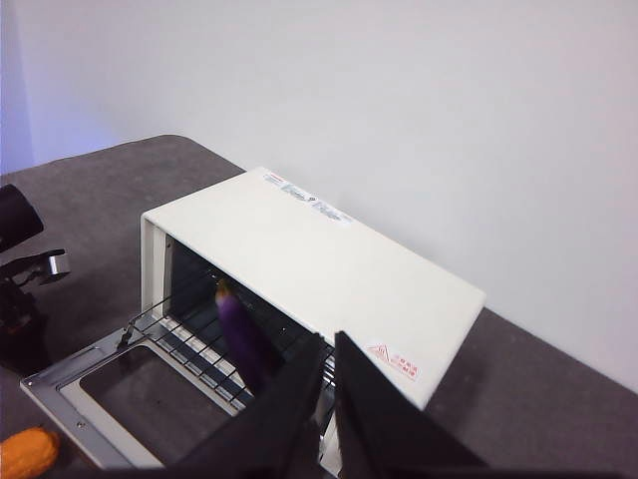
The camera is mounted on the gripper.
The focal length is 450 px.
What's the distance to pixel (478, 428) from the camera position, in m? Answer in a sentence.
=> Along the camera's viewing axis, pixel (478, 428) is 0.627m out.
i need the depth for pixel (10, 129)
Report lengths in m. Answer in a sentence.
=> Measured from the camera, pixel (10, 129) is 1.277m away.
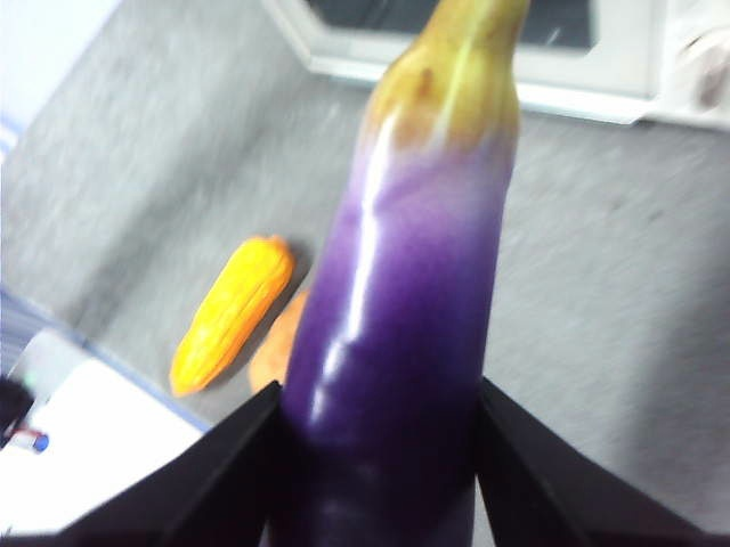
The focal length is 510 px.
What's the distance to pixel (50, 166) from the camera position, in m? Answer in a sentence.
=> Along the camera's viewing axis, pixel (50, 166) is 0.646m out.
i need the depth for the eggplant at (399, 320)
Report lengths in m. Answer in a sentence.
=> Measured from the camera, the eggplant at (399, 320) is 0.093m away.
